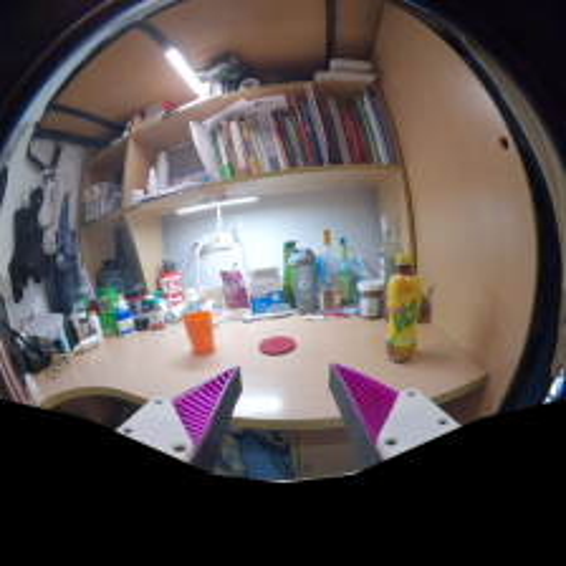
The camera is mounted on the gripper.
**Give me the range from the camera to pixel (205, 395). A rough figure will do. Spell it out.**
ten centimetres

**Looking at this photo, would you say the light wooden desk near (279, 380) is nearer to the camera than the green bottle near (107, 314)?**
yes

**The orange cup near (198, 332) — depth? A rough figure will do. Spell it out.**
forty-nine centimetres

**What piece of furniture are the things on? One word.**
Desk

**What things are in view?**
An orange cup, a red disc, a yellow drink bottle, other bottles, a jar, a lamp and a row of books.

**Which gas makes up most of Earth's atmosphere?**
Nitrogen

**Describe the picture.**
A gripper with purple ridged fingers faces a cluttered wooden desk with a shelf of books above it.

